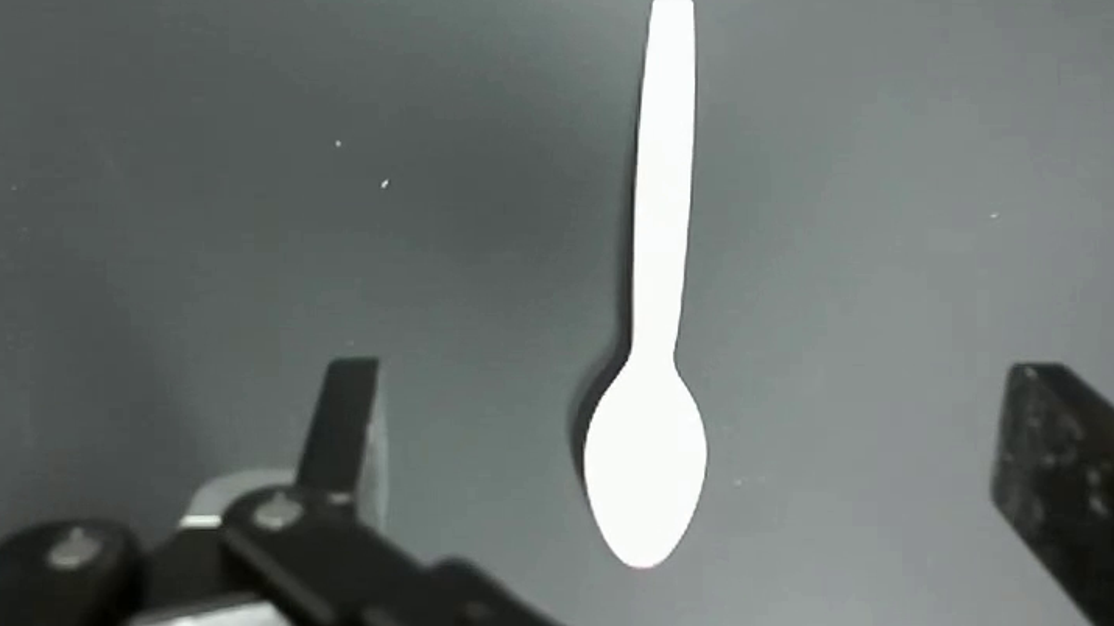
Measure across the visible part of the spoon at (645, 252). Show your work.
Actual size ≈ 13.3 cm
Opposite edges: (645, 66), (645, 567)
Size in pixels = 567 - 66 = 501 px
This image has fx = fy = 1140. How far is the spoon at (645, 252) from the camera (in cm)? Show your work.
Distance = focal length * actual size / size in pixels = 1140 * 13.3 / 501 = 30.3 cm
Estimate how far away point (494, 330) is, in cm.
30.0
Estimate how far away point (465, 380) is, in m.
0.303
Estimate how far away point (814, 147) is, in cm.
29.2
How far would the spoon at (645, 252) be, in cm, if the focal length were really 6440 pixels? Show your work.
Distance = focal length * actual size / size in pixels = 6440 * 13.3 / 501 = 171.0 cm
